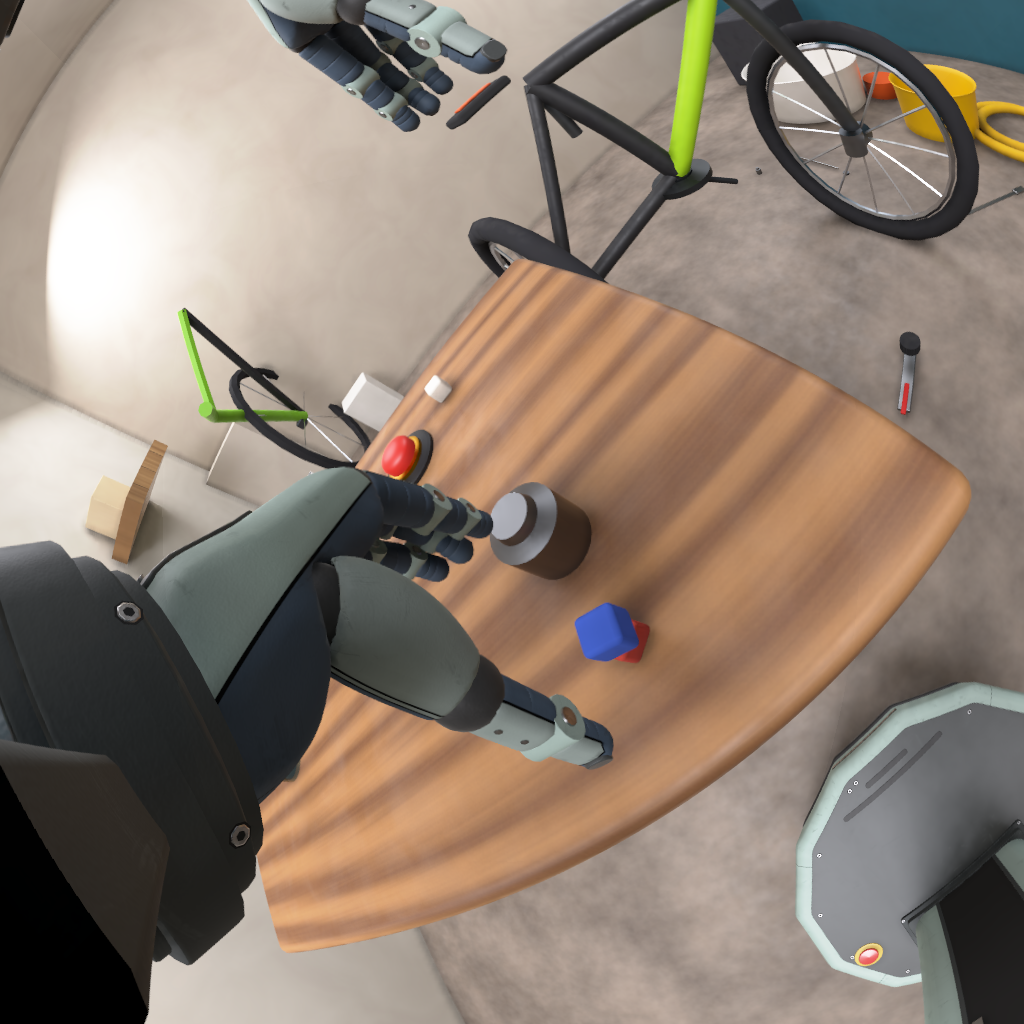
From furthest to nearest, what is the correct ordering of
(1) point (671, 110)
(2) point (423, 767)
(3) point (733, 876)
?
1. (1) point (671, 110)
2. (3) point (733, 876)
3. (2) point (423, 767)

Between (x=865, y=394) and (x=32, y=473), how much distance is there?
312.9 centimetres

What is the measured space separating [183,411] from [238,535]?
2.769m

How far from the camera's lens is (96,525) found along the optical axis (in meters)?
1.352

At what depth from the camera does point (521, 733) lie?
0.314 feet

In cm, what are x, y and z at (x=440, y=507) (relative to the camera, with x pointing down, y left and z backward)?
(-0.2, 2.4, -14.9)

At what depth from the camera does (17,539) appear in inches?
38.66

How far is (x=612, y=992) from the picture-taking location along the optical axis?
2.081ft

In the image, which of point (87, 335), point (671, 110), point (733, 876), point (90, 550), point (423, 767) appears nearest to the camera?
point (423, 767)

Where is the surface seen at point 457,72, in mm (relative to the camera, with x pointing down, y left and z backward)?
(-2325, 288, -1520)

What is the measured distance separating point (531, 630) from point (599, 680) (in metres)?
0.056

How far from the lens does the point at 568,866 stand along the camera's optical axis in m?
0.185

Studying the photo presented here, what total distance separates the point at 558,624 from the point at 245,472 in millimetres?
2628

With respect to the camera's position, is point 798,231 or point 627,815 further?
point 798,231

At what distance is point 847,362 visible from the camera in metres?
0.869

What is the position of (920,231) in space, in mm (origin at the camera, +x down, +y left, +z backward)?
(-792, -1154, -689)

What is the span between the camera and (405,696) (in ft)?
0.261

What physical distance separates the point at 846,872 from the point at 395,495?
80.7 cm

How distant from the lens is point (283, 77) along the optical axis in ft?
3.975

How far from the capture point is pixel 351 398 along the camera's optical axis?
225.4cm

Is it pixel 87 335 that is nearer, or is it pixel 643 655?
pixel 643 655

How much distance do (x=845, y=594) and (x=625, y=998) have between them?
1288 mm

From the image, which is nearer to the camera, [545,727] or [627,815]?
[545,727]
